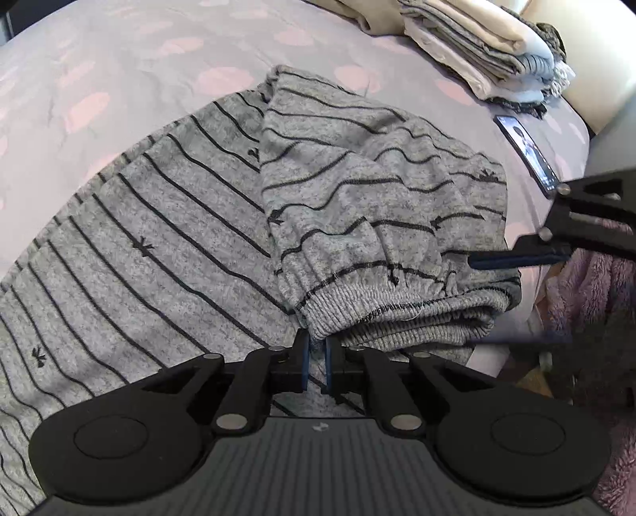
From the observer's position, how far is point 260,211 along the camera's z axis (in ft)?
0.61

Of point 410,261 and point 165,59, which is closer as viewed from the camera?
point 410,261

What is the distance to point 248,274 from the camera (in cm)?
17.0

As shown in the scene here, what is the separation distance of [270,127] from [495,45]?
0.36 meters

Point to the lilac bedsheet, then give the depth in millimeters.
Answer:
[119, 60], 269 millimeters

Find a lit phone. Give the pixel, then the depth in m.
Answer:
[532, 155], 0.314 m

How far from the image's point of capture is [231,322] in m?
0.16

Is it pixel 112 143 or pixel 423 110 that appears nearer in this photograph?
pixel 112 143

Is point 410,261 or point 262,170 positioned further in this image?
point 262,170

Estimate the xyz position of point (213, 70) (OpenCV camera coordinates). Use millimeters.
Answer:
(-126, -232, 274)

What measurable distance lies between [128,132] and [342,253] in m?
0.24

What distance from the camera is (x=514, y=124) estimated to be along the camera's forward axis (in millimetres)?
337

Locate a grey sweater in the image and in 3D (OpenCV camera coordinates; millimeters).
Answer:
(167,222), at (-100, -29, 173)

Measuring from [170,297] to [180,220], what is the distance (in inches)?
2.04

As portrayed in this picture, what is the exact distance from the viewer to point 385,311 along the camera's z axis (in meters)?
0.13

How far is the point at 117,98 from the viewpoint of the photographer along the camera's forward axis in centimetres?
23.4

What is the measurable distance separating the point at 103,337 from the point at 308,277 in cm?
13.1

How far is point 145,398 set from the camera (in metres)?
0.06

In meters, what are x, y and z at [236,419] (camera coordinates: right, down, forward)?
(-0.020, 0.036, 0.061)

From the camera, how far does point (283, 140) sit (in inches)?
7.33

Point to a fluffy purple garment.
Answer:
(588, 286)

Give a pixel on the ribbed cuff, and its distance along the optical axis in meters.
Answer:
[381, 310], 0.132 meters
